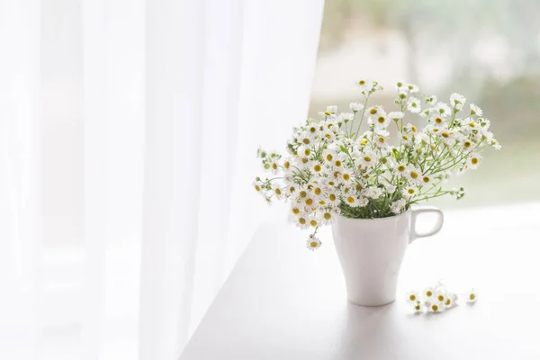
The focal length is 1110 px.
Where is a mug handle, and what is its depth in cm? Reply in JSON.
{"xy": [431, 231], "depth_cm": 130.3}
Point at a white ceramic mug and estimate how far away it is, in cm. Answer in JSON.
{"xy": [376, 253], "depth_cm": 125.0}
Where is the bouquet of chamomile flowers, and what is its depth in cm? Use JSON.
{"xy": [375, 157], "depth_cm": 118.7}
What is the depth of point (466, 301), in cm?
130.9
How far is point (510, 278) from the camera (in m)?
1.376
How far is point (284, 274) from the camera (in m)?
1.410
